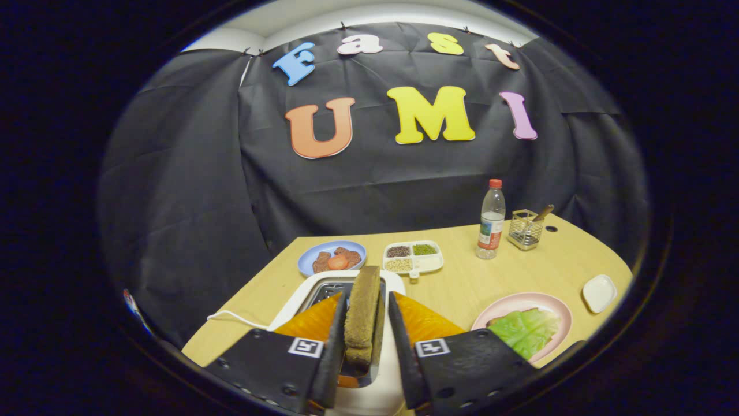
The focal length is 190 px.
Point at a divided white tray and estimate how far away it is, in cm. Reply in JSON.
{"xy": [430, 263], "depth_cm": 44.0}
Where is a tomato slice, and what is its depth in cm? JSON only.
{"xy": [337, 262], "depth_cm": 48.7}
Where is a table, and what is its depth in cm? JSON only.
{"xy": [473, 277], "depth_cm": 36.7}
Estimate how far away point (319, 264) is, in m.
0.487
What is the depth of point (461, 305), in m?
0.291
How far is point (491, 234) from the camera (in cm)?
39.9
